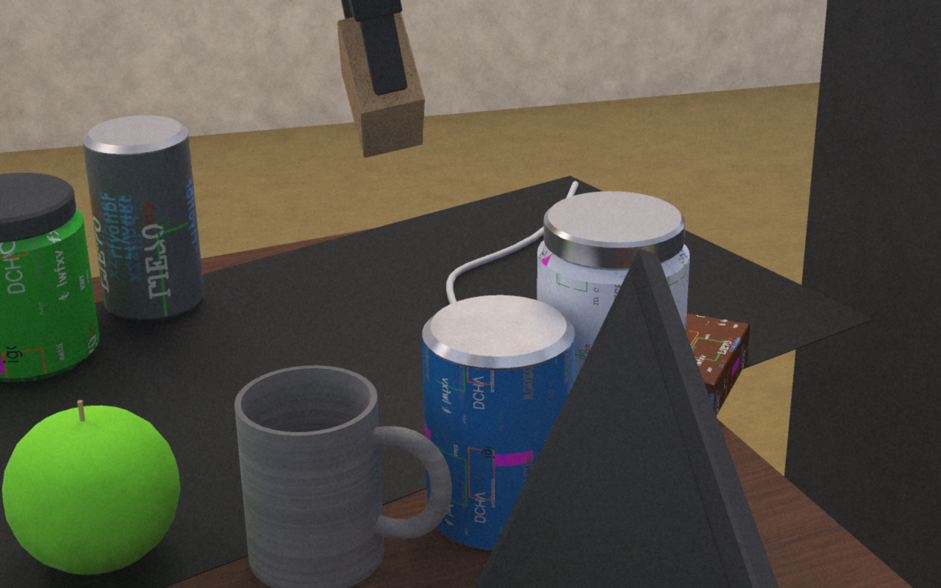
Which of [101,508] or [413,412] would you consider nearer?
[101,508]

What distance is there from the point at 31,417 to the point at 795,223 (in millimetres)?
2499

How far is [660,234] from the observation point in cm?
73.2

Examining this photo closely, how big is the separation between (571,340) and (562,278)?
37 mm

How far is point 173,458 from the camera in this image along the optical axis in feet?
2.396

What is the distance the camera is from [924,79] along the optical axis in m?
1.123

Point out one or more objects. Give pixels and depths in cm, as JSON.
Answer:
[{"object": "can", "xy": [144, 217], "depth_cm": 94.4}]

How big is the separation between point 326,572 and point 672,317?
0.917 feet

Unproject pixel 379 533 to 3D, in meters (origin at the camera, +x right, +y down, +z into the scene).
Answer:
(-0.044, 0.116, 0.725)

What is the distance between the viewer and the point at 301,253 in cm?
107.6

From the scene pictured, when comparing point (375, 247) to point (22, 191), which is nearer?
point (22, 191)

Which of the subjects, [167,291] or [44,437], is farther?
[167,291]

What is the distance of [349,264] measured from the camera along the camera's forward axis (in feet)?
3.474

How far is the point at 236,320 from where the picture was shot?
98.1 centimetres

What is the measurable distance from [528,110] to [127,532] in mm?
3238

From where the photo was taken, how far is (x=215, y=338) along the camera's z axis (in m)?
0.958

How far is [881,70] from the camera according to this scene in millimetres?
1168

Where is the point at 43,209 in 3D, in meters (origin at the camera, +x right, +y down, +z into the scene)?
(-0.249, -0.049, 0.875)
